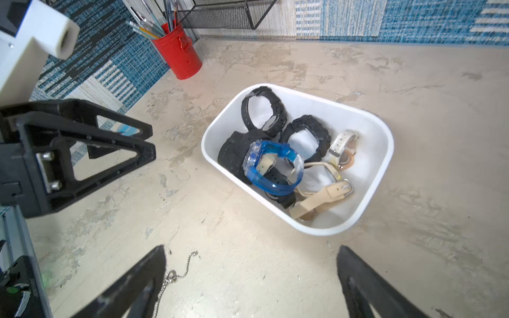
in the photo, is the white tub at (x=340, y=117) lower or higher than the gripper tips Higher.
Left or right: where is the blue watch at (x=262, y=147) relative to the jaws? Right.
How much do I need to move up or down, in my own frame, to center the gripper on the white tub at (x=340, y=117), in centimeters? 2.1 cm up.
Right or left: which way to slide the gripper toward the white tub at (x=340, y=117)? Right.
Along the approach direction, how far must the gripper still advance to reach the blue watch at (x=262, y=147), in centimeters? About 16.2 cm.
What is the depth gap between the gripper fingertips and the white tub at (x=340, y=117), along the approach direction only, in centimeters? About 19.2 cm.
